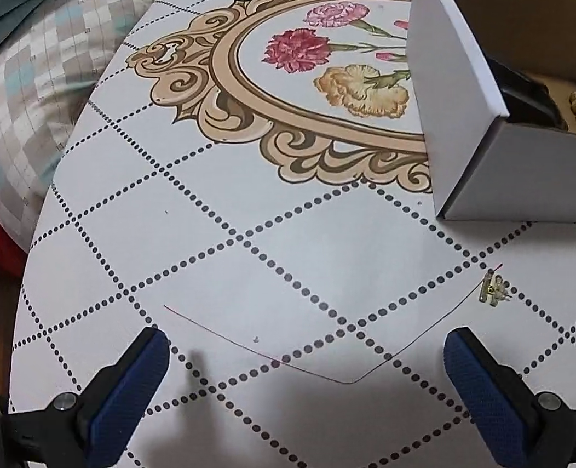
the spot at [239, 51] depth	20.1 cm
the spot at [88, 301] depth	14.9 cm
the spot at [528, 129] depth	7.6 cm
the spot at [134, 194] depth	16.8 cm
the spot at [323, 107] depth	17.3 cm
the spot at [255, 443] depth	11.7 cm
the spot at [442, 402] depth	11.3 cm
